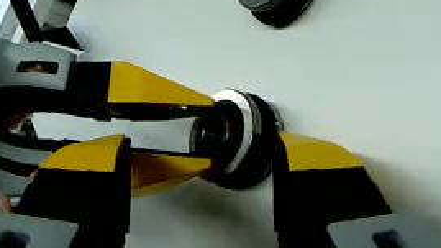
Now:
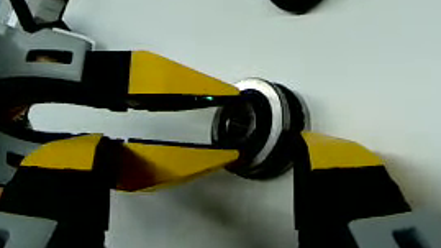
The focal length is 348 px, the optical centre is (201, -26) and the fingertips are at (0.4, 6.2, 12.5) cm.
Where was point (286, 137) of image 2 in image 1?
[258, 145]
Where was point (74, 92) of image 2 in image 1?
[60, 101]
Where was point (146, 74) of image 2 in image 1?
[124, 84]
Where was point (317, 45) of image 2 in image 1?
[295, 57]
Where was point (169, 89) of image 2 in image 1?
[145, 98]
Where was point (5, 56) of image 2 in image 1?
out of view
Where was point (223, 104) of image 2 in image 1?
[199, 114]
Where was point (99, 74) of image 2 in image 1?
[81, 84]
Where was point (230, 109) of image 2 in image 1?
[206, 119]
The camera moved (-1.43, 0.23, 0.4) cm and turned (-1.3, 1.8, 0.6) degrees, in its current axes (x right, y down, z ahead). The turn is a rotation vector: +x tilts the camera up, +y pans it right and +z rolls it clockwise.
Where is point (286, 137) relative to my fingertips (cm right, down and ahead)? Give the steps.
In image 1: (258, 145)
Lens distortion: too large to triangulate
Estimated depth ≈ 12.1 cm
Right of the camera ≈ 3.3 cm
Down from the camera ≈ 6.3 cm
Offset = (right, down, depth) − fingertips = (3.3, 6.3, 12.1) − (0.4, 6.2, 12.5) = (2.9, 0.1, -0.4) cm
Is that point where the fingertips would close? maybe
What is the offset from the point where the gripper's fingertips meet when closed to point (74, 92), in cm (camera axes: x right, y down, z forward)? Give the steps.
In image 1: (60, 101)
Lens distortion: too large to triangulate
Estimated depth ≈ 14.5 cm
Right of the camera ≈ -5.8 cm
Down from the camera ≈ 5.4 cm
Offset = (right, down, depth) − fingertips = (-5.8, 5.4, 14.5) − (0.4, 6.2, 12.5) = (-6.2, -0.8, 2.0) cm
Is that point where the fingertips would close? no
